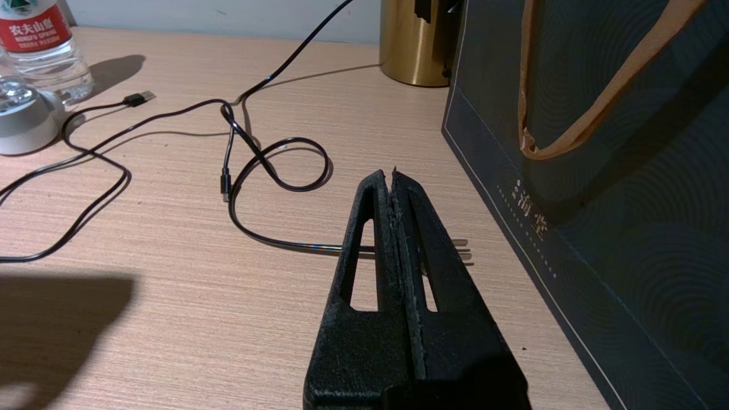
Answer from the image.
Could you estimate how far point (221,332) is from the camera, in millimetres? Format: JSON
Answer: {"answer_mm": 263}
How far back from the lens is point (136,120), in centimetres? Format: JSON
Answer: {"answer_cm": 43}
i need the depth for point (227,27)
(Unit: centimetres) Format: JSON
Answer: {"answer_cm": 60}
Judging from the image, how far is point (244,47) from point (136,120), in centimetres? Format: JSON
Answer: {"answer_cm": 20}
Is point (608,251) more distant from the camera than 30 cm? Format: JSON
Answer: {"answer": false}
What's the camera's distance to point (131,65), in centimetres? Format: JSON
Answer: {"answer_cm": 52}
